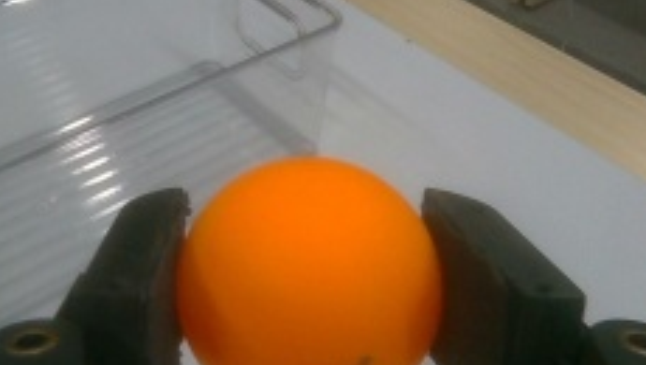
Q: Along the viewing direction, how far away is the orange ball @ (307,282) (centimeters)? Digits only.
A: 7.4
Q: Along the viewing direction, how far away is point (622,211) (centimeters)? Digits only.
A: 29.4
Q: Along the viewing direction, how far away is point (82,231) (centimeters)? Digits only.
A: 24.9
